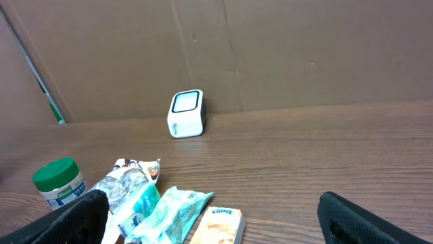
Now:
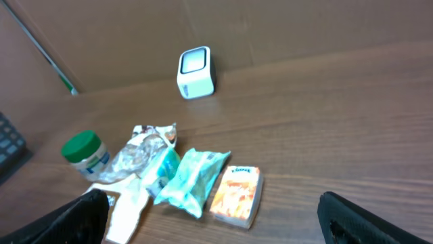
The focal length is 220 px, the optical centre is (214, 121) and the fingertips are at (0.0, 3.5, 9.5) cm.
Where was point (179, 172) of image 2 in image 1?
[157, 210]
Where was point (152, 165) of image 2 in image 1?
[129, 200]
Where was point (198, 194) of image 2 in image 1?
[174, 236]
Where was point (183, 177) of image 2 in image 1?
[160, 216]
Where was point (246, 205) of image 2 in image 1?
out of view
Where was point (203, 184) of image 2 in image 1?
[180, 225]
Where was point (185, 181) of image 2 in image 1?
[161, 220]
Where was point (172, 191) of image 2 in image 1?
[146, 229]
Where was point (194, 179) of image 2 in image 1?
[172, 218]
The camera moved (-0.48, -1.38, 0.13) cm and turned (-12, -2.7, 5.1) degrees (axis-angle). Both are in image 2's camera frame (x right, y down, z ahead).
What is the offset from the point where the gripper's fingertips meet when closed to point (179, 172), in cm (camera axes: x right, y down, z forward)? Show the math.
Same point in image 1: (157, 210)
Lens distortion: small, but the shift is too small to rely on once the turn is undone
Estimated depth: about 34.1 cm
Right of the camera = (x - centre x) * depth / focal length = (179 - 214) * 34.1 / 220 = -5.4 cm
Down from the camera = (y - centre y) * depth / focal length = (172 - 121) * 34.1 / 220 = 7.9 cm
Offset = (right, down, depth) - fingertips = (-5.4, 7.9, 34.1) - (0.0, 3.5, 9.5) = (-5.4, 4.4, 24.6) cm
Between the fingers? no
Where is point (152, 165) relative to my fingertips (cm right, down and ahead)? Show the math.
Same point in image 1: (129, 200)
Lens distortion: small, but the shift is too small to rely on once the turn is undone
Estimated depth: about 34.2 cm
Right of the camera = (x - centre x) * depth / focal length = (152 - 214) * 34.2 / 220 = -9.6 cm
Down from the camera = (y - centre y) * depth / focal length = (165 - 121) * 34.2 / 220 = 6.8 cm
Offset = (right, down, depth) - fingertips = (-9.6, 6.8, 34.2) - (0.0, 3.5, 9.5) = (-9.6, 3.3, 24.7) cm
Between the fingers? no
